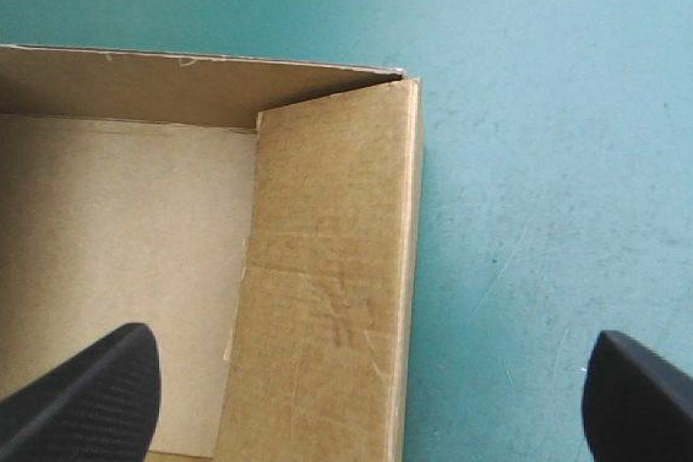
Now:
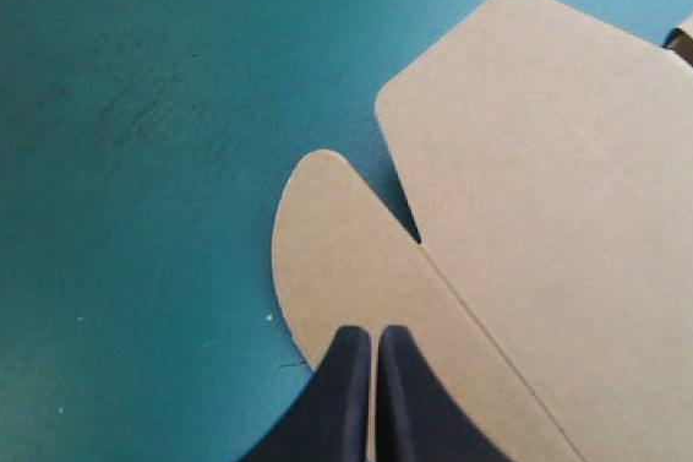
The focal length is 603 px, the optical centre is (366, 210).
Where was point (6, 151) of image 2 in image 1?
out of view
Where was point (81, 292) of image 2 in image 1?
out of view
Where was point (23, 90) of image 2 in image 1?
out of view
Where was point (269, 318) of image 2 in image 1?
out of view
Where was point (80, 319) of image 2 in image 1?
out of view
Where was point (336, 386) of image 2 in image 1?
on the gripper
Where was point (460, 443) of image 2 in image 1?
on the gripper
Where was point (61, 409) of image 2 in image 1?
out of view
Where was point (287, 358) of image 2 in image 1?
out of view
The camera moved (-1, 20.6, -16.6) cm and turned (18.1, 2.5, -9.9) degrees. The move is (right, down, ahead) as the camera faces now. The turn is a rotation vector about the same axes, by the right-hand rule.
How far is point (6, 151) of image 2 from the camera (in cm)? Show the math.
Same point in image 1: out of view, so can't triangulate
Depth by eye: about 45.1 cm
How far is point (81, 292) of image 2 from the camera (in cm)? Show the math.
Same point in image 1: out of view, so can't triangulate
Depth by eye: about 40.1 cm
